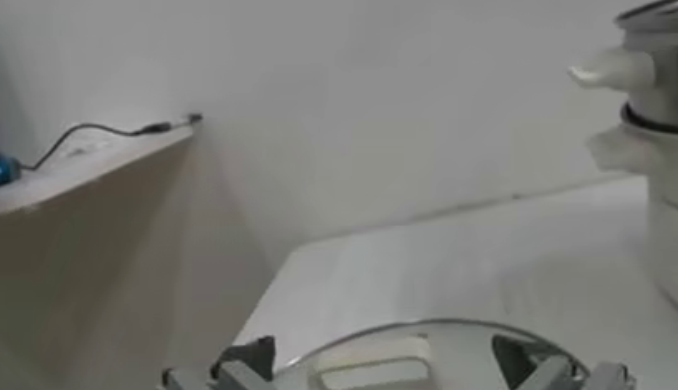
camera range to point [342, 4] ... 71.1 centimetres
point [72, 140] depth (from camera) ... 74.1 centimetres
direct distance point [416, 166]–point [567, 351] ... 39.9 centimetres
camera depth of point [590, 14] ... 67.2 centimetres
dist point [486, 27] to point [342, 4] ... 18.5 centimetres
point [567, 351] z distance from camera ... 39.5 centimetres
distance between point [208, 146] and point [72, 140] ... 17.7 centimetres
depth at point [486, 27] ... 69.5 centimetres
